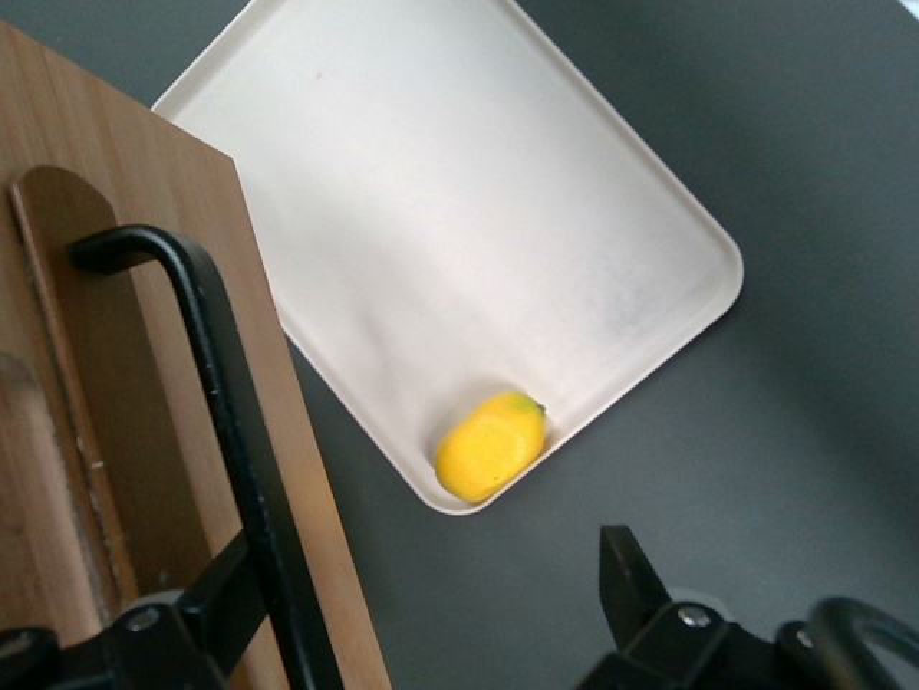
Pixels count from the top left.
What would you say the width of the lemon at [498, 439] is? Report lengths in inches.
About 1.9 in across.
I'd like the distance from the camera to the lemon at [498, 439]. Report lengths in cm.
About 34.5 cm from the camera.
